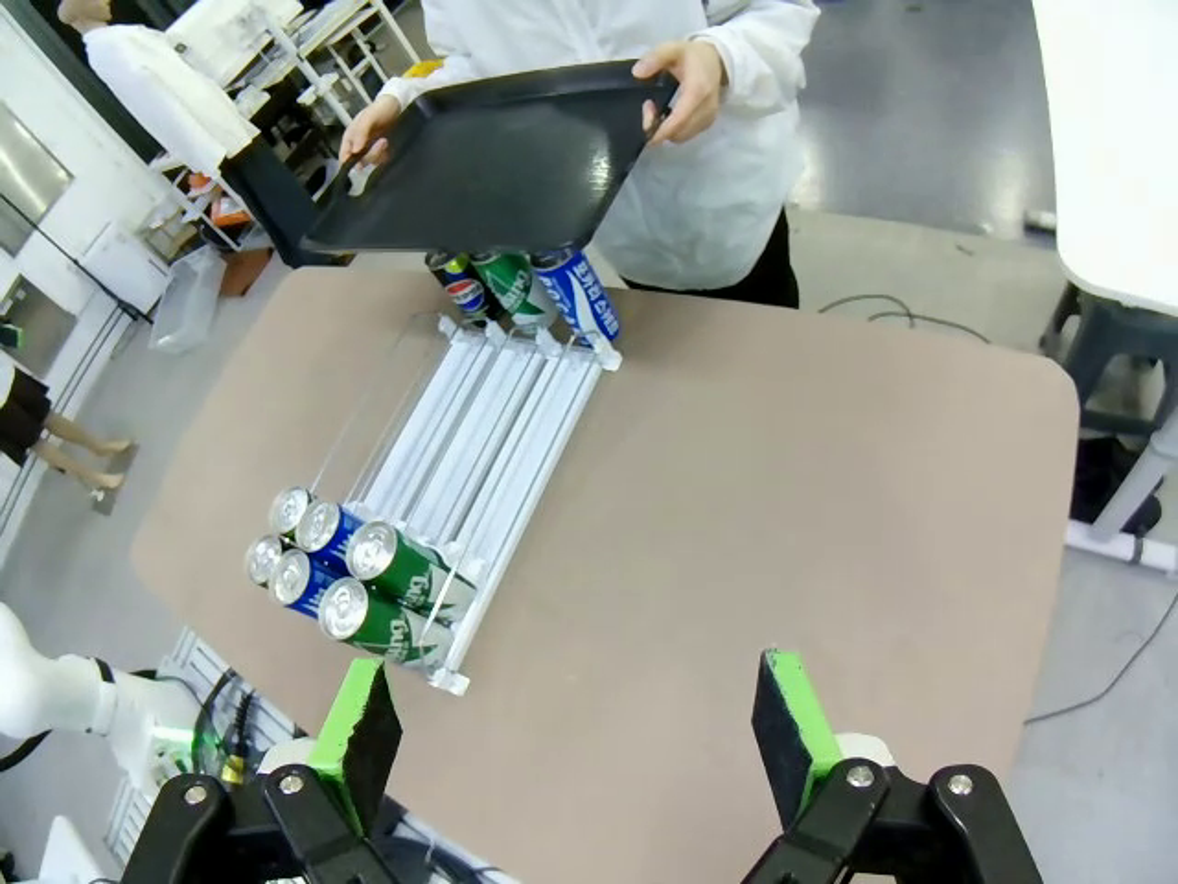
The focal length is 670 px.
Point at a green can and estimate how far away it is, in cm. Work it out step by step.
Location: (402, 569)
Opposite edges: (394, 602), (424, 547)
Apparent size = sqrt((424 - 394)^2 + (602 - 547)^2) = 63 px
Physical size ≈ 5.3 cm
Depth = focal length * physical size / apparent size = 670 * 5.3 / 63 = 56.4 cm
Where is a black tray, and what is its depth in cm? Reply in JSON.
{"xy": [508, 164], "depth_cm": 58.7}
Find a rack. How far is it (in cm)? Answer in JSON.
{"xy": [464, 433], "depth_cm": 73.0}
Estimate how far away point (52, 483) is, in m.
3.09
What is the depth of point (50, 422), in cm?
237.2
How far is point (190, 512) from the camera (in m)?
0.89
